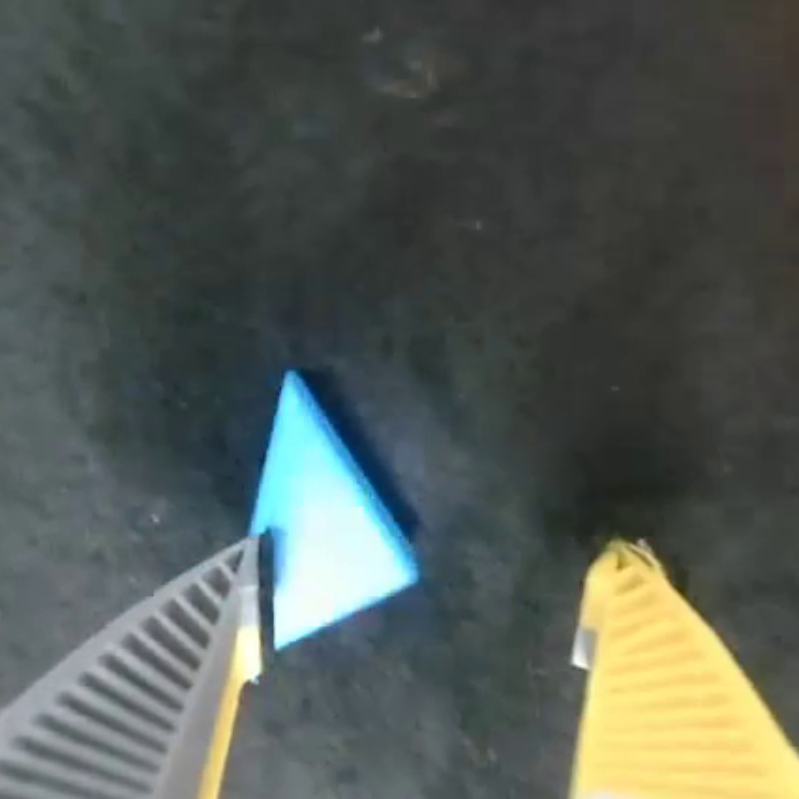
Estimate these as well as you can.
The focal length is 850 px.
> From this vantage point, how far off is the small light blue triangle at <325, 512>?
approximately 12.0 cm
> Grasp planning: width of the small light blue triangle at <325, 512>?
approximately 1.9 cm
